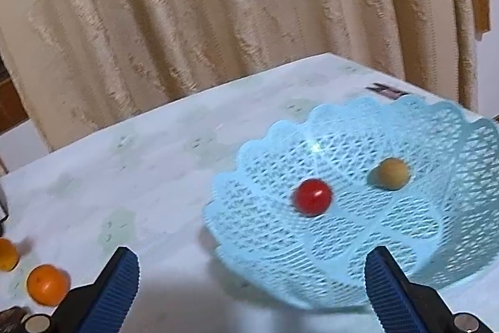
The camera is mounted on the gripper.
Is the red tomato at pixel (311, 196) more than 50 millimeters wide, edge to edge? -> no
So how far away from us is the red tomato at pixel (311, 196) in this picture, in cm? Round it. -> 27 centimeters
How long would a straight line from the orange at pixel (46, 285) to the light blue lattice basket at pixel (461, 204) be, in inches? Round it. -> 13 inches
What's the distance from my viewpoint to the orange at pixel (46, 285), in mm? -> 253 millimeters
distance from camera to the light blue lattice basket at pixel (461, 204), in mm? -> 220 millimeters
